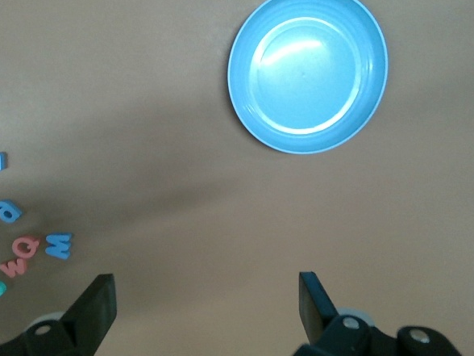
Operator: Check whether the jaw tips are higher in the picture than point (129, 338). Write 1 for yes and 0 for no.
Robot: 1.
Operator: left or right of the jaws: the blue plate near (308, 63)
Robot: The blue plate near (308, 63)? right.
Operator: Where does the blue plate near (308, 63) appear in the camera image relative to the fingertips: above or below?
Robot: In the camera image, the blue plate near (308, 63) is above the fingertips.
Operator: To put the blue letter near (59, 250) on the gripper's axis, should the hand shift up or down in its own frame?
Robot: The gripper should go down.
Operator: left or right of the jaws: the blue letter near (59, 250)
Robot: The blue letter near (59, 250)? left.
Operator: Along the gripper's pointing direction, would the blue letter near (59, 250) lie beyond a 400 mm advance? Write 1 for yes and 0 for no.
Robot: 0
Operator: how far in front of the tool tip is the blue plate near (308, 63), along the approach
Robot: Looks like 9.8 in.
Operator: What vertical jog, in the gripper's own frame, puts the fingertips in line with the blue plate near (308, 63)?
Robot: Shift 6.2 in up.
